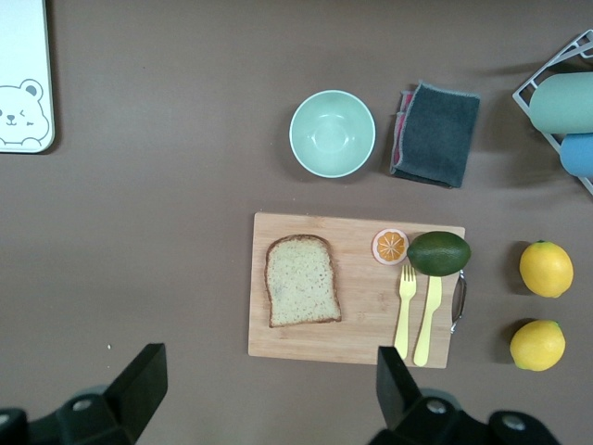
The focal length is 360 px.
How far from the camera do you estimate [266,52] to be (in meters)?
0.543

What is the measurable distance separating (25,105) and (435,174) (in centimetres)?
63.9

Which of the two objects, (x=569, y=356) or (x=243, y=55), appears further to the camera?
(x=569, y=356)

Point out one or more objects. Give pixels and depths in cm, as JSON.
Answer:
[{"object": "wooden board", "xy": [352, 335], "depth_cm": 58.7}]

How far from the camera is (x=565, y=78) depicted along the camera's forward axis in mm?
457

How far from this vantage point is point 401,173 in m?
0.555

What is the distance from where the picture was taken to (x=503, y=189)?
56.0 centimetres

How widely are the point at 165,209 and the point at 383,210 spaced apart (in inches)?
13.71

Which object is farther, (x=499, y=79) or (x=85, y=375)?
(x=85, y=375)

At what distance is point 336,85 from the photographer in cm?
54.7

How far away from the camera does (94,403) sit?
10.8cm

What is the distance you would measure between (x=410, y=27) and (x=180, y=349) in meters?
0.633

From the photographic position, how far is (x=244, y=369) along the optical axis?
0.607 meters

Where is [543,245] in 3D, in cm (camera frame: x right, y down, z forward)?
(36.8, 3.2, 53.4)

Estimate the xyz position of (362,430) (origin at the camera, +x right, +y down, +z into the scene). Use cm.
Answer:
(11.1, 35.8, 61.7)

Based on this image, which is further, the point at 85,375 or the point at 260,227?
the point at 85,375

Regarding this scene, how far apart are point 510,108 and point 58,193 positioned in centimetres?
72.5

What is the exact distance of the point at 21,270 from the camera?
593 millimetres
